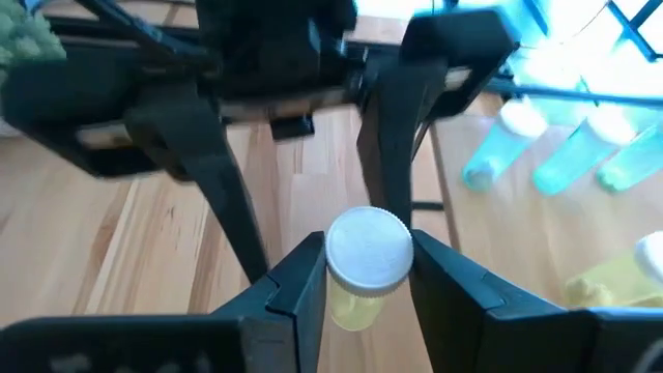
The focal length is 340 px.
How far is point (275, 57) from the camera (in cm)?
13.6
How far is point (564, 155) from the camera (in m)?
0.222
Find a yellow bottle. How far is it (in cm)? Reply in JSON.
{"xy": [623, 283], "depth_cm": 17.0}
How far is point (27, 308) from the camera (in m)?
0.294
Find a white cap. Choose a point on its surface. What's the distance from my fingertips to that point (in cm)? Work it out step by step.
Where the fingertips would meet: pixel (371, 244), depth ≈ 10.9 cm
White cap: pixel (369, 252), depth ≈ 9.6 cm
Forward = object depth - fingertip depth = 9.6 - 10.9 = -1.3 cm
Right of the fingertips ≈ -0.2 cm
Down from the fingertips ≈ 0.0 cm
Total distance = √(forward² + right² + down²) = √((-1.3)² + (-0.2)² + 0.0²) = 1.3 cm
